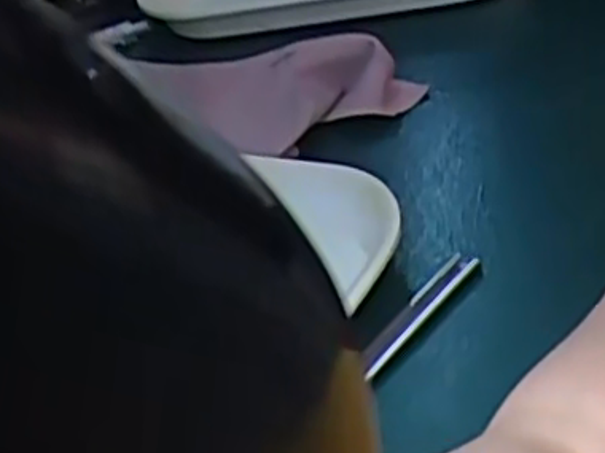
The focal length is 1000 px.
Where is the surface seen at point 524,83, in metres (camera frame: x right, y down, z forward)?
(0.139, -0.089, 0.621)

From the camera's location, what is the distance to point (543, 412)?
190 millimetres

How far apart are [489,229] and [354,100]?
11.2cm

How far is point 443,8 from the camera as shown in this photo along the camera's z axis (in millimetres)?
548

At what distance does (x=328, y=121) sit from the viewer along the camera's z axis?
463mm

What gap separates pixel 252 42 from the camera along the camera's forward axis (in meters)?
0.573

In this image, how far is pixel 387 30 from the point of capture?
0.567 m

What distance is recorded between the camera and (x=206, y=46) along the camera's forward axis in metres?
0.584

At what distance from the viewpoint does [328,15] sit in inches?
21.80

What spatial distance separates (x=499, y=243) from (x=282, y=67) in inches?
6.10

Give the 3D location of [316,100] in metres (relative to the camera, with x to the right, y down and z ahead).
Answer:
(0.007, -0.057, 0.463)

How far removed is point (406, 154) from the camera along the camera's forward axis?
0.434 metres

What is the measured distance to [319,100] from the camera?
46.4 cm

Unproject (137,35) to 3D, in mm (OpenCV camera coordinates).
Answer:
(-93, -109, 591)
